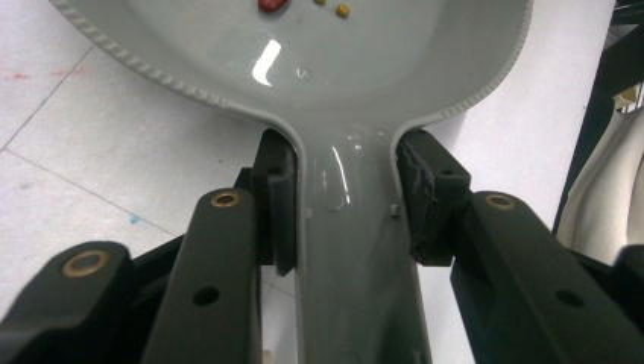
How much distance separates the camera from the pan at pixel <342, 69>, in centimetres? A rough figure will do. Somewhere near 12 cm.
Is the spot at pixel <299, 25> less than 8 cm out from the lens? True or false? false
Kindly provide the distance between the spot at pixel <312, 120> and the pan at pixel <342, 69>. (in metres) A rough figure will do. Just about 0.03 m.
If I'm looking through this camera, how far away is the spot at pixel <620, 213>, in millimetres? I'd say 218 mm.
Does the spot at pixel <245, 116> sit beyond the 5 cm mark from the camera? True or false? true
